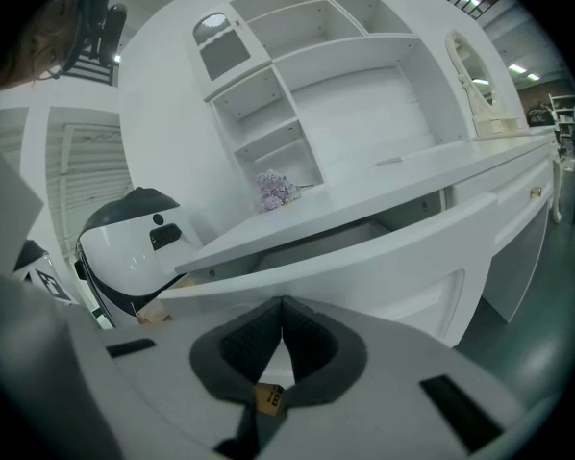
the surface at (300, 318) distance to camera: 82 millimetres
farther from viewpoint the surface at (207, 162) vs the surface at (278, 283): the surface at (207, 162)
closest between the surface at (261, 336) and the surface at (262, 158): the surface at (261, 336)
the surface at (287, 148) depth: 656 millimetres
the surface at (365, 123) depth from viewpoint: 561 millimetres
